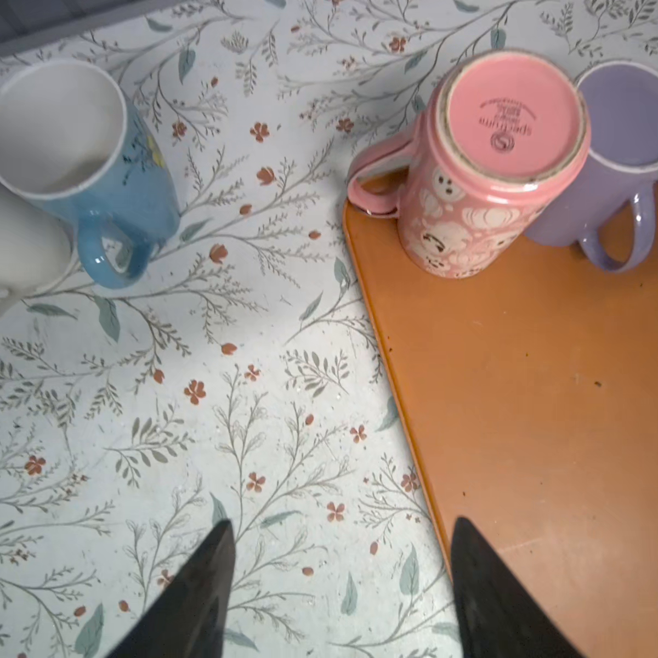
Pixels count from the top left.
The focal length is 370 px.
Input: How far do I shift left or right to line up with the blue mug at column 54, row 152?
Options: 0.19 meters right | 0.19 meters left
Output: 0.19 meters left
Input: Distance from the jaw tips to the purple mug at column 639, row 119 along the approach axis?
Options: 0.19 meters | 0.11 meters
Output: 0.19 meters
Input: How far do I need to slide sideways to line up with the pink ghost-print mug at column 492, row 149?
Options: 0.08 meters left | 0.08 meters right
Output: 0.08 meters right
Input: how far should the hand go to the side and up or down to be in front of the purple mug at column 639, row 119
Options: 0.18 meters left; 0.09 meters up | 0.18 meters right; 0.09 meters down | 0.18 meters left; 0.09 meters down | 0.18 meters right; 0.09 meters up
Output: 0.18 meters right; 0.09 meters up
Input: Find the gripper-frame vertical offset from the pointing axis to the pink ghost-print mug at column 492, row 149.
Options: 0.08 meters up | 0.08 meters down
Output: 0.08 meters up
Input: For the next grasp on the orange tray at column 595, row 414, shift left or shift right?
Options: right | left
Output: right
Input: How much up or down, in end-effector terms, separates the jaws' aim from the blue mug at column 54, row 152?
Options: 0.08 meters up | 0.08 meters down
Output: 0.08 meters up
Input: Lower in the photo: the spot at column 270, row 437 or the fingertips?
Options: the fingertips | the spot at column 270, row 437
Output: the fingertips
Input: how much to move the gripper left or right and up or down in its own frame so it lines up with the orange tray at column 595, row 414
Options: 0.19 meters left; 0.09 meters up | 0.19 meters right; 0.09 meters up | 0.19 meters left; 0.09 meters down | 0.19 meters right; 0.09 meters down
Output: 0.19 meters right; 0.09 meters down
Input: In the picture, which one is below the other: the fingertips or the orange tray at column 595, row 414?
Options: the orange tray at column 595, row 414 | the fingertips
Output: the fingertips
